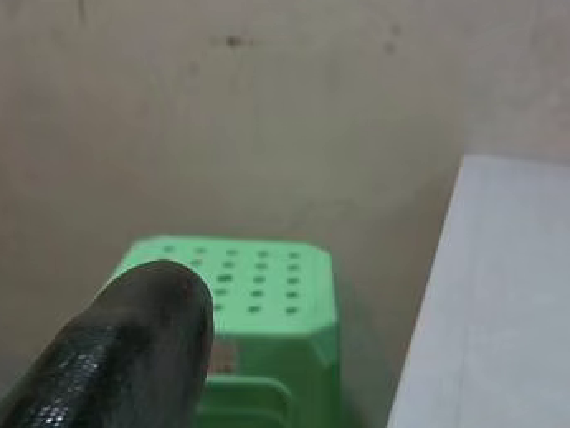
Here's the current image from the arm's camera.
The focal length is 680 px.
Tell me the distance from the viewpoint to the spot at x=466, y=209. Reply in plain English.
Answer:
That's 0.653 m.
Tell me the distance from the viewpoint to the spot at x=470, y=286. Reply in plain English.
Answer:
That's 0.442 m.
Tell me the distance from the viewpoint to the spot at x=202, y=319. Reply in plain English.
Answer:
That's 0.101 m.
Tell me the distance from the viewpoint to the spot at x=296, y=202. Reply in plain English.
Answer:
That's 0.979 m.
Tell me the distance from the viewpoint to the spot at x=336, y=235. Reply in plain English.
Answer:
That's 0.976 m.
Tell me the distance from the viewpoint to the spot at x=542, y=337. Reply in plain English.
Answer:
That's 0.375 m.
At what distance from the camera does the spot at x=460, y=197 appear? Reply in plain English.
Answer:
It's about 0.694 m away.
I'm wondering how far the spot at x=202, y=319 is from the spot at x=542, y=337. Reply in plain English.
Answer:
About 0.323 m.
